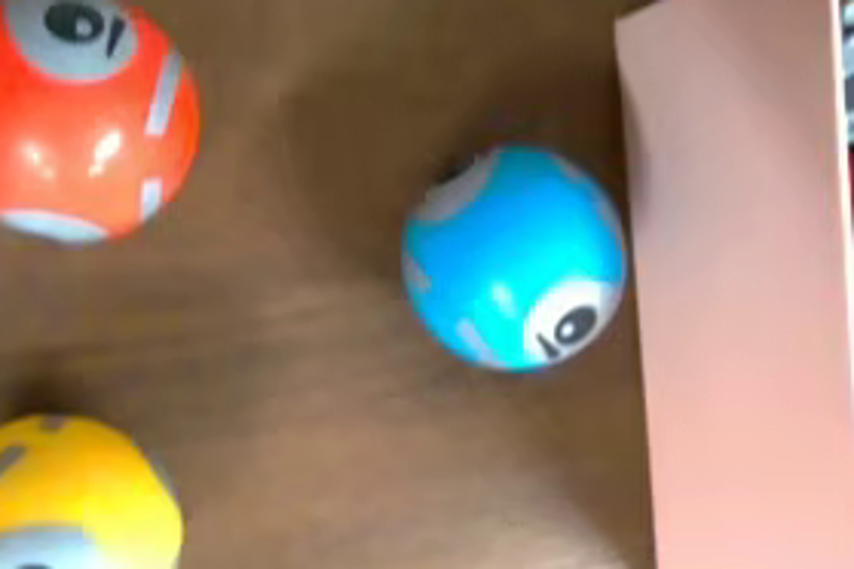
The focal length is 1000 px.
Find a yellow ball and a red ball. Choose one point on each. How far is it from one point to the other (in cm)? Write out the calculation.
Yellow ball: at (50, 512), depth: about 21.1 cm
Red ball: at (62, 96), depth: about 21.0 cm
Gap across the image: about 8.9 cm
Depth gap = 21.1 - 21.0 = 0.1 cm
Straight-line distance = sqrt(gap across the image^2 + depth gap^2) = sqrt(8.9^2 + 0.1^2) = 8.9 cm
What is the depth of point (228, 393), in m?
0.28
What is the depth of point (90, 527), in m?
0.21
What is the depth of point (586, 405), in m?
0.31
